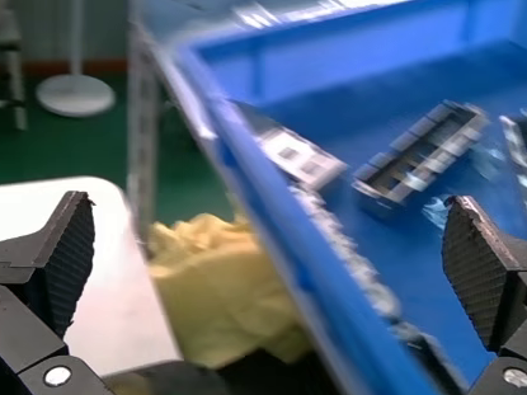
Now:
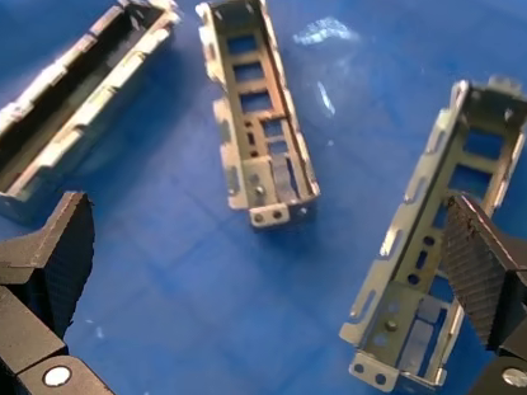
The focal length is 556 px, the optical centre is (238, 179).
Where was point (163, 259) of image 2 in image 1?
hidden
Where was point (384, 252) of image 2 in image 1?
out of view
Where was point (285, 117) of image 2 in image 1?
out of view
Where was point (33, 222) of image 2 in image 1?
[387, 222]
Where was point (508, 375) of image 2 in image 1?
on the gripper
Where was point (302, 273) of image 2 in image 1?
out of view
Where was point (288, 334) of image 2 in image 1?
out of view
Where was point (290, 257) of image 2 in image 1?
out of view
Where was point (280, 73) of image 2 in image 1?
out of view
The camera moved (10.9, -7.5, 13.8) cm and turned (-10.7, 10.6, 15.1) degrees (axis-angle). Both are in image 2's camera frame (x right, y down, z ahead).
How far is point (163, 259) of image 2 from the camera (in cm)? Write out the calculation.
In image 1: hidden, so can't triangulate
Depth ~ 21.6 cm
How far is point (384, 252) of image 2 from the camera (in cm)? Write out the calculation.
In image 1: out of view, so can't triangulate
Depth ~ 18.2 cm
